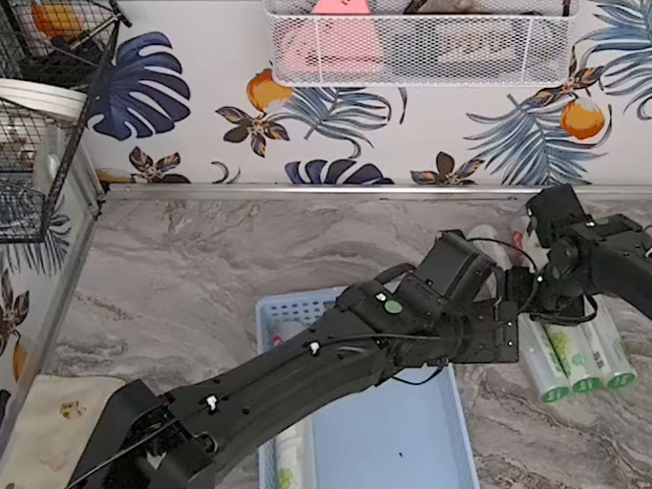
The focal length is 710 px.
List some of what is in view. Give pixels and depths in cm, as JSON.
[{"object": "white bowl in basket", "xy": [28, 102], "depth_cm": 79.6}, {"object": "pink triangular item", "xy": [334, 42], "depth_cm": 88.7}]
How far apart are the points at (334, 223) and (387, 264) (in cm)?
12.7
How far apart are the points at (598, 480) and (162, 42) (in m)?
0.876
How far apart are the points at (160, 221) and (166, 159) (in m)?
0.123
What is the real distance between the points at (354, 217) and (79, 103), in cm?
48.4
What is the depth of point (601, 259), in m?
0.741
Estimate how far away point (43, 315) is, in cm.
112.8
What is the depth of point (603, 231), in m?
0.769
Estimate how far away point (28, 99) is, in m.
0.796
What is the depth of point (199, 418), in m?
0.487
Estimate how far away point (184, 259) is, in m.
1.150
